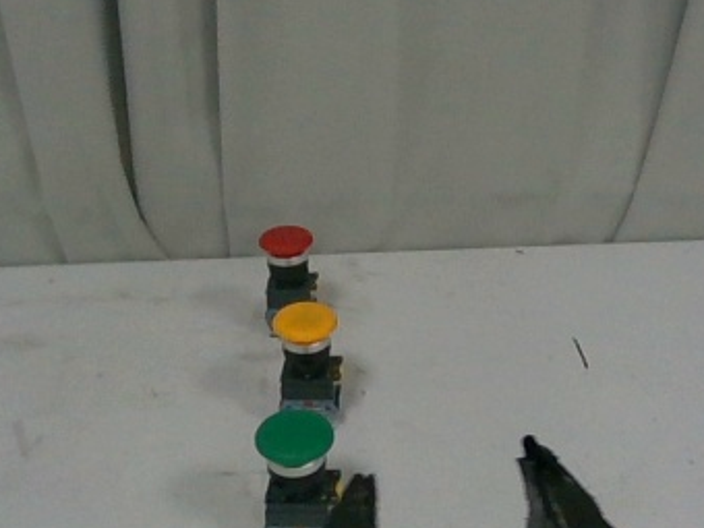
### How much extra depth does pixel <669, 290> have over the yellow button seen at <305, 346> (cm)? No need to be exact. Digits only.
17

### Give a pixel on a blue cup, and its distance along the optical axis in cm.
not in the image

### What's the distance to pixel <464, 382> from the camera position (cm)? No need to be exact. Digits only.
55

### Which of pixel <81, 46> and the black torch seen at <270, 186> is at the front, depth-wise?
no black torch visible

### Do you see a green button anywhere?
yep

